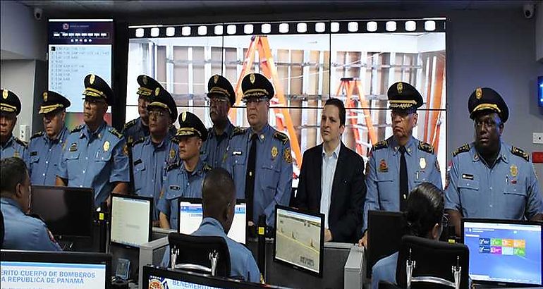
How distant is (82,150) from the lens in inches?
138

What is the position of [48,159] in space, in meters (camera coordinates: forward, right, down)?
(3.81, -1.60, 0.11)

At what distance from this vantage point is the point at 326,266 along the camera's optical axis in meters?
2.24

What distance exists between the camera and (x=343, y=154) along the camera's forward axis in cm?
291

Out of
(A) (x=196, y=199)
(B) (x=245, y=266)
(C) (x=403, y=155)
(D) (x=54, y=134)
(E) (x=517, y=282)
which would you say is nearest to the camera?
(B) (x=245, y=266)

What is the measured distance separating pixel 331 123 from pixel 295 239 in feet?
2.97

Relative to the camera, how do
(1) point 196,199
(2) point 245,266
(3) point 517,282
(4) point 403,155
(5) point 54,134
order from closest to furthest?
(2) point 245,266 → (3) point 517,282 → (1) point 196,199 → (4) point 403,155 → (5) point 54,134

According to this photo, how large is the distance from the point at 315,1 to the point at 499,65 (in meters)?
1.69

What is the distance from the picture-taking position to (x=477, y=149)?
2.83 m

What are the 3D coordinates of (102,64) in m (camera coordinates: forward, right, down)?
(5.05, -1.61, -0.76)

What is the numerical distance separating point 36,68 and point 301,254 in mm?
4088

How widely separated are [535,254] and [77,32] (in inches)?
173

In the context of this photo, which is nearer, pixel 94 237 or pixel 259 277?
pixel 259 277

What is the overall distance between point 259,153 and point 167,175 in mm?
580

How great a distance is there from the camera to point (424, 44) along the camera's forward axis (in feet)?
14.6

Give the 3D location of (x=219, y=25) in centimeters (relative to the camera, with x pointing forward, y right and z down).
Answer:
(486, -47, -109)

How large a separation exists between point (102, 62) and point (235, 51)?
1294 mm

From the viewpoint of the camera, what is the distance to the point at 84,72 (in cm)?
504

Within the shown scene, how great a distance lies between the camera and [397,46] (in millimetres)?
4496

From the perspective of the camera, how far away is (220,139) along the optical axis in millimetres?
3730

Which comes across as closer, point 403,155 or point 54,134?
point 403,155

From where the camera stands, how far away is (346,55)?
4.60 meters

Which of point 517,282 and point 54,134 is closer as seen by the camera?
point 517,282
